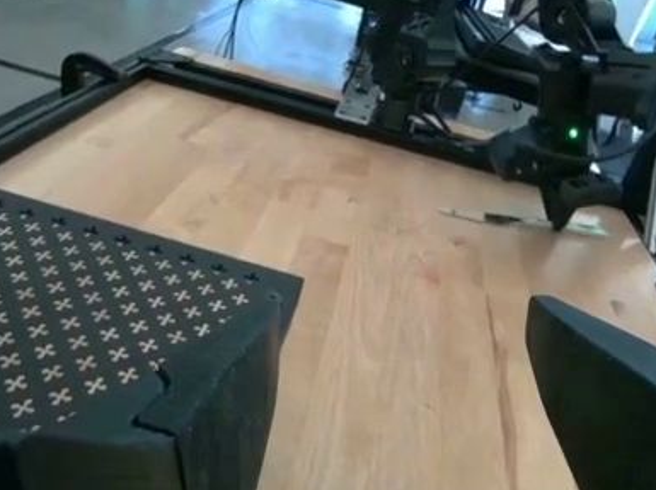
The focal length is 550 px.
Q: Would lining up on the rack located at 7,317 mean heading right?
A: nope
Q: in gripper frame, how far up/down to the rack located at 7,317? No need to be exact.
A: down by 5 centimetres
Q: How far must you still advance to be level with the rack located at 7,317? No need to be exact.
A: 9 centimetres
